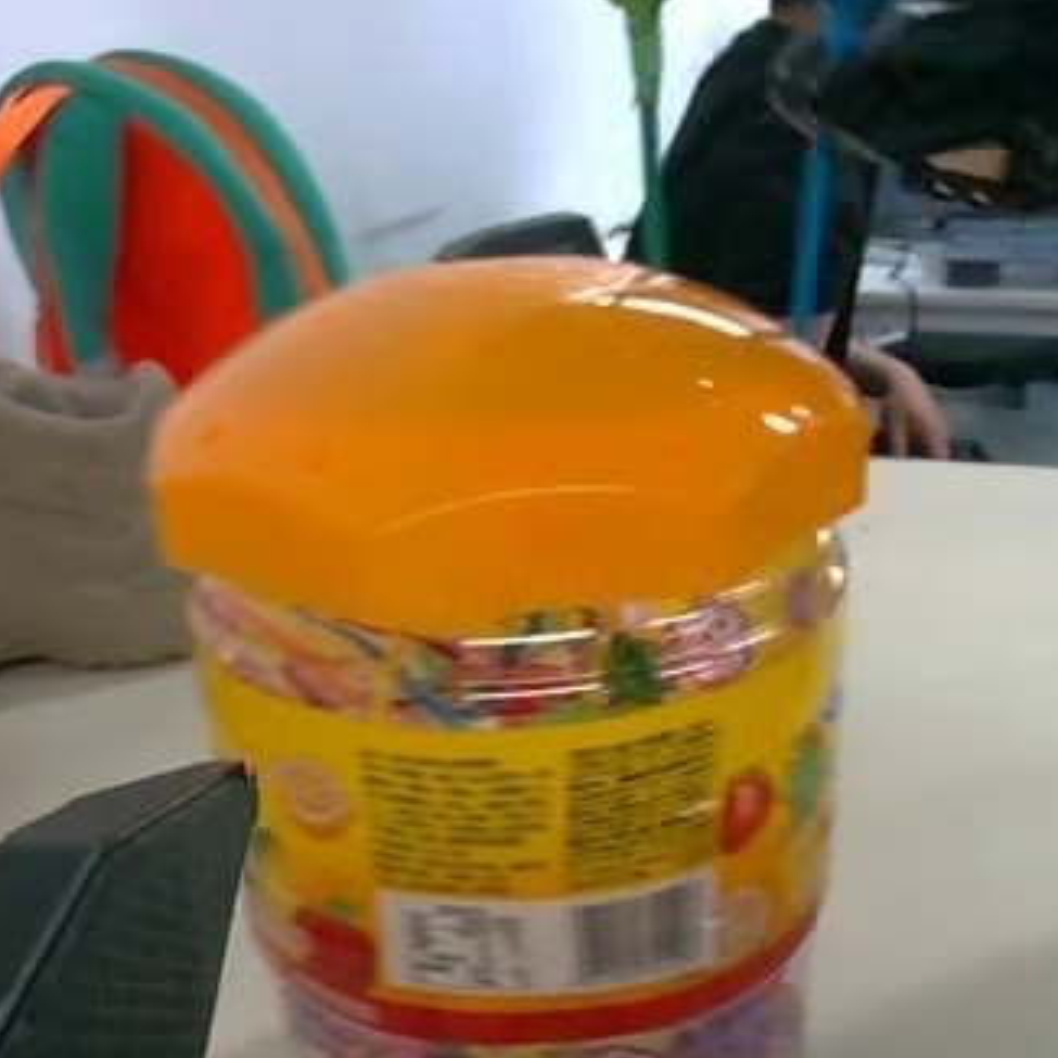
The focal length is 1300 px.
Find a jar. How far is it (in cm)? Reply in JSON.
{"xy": [515, 760], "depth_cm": 22.3}
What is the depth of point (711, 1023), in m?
0.274
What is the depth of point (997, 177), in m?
0.293
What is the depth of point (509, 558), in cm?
20.6
